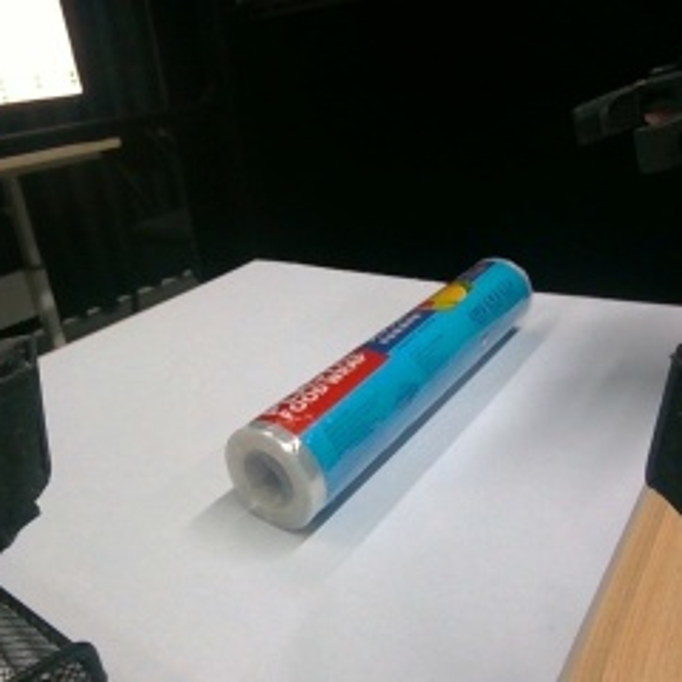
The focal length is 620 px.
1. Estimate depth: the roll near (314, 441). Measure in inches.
Approximately 11.9 in.
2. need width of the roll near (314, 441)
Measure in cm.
6.1 cm or so.
